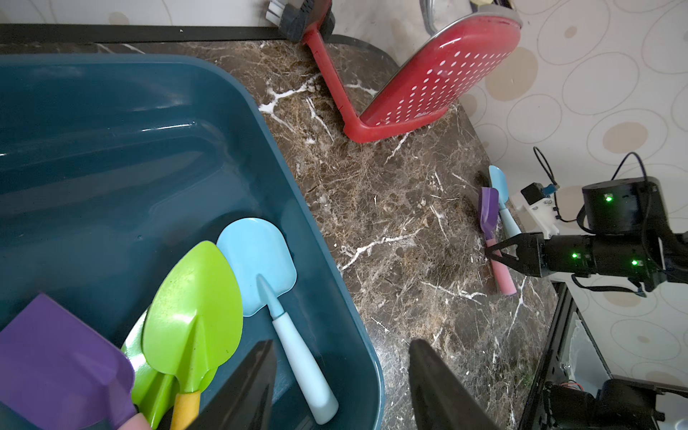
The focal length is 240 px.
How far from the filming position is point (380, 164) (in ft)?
1.314

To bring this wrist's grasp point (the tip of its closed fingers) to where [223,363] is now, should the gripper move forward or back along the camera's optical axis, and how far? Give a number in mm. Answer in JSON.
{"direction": "forward", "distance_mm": 118}

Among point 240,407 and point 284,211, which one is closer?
point 240,407

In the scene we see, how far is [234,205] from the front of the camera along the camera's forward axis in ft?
0.849

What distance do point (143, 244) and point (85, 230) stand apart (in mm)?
40

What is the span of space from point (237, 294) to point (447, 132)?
51.5cm

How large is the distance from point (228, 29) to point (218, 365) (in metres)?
0.395

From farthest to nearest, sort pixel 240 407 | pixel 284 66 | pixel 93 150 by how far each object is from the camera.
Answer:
pixel 284 66 → pixel 93 150 → pixel 240 407

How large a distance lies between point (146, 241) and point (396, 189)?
1.091 ft

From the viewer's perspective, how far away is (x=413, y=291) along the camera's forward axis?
36.7 cm

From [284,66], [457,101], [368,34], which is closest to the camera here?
[368,34]

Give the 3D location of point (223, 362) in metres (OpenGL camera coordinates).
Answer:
(-0.104, -0.122, -0.212)

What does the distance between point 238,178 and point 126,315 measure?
5.83 inches

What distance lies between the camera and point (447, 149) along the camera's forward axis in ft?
1.697

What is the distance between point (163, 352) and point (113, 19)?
334mm

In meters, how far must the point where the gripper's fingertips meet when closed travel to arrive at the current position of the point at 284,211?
0.172

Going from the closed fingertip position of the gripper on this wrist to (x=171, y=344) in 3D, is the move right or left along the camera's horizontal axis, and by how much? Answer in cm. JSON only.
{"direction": "left", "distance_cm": 13.8}

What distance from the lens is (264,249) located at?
25.3 centimetres

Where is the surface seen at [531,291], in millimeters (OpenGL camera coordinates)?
(435, -163, -548)

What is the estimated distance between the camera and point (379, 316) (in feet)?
1.066

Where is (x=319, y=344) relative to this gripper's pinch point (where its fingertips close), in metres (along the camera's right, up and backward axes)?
(-0.024, -0.082, -0.167)

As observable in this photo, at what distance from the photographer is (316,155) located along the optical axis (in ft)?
1.111

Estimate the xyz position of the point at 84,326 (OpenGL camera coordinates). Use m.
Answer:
(-0.183, -0.074, -0.171)

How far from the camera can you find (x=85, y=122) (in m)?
0.202

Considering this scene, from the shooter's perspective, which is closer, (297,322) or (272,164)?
(272,164)

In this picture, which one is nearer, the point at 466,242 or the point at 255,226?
the point at 255,226

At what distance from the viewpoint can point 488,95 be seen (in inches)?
24.22
